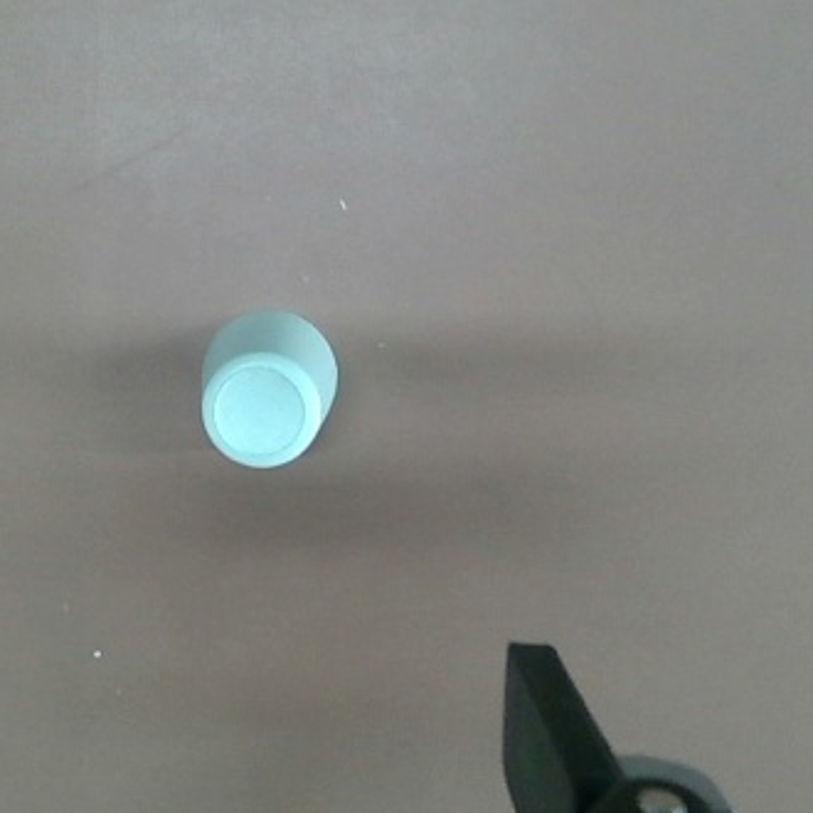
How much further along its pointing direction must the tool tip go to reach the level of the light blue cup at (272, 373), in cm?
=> 28.6cm
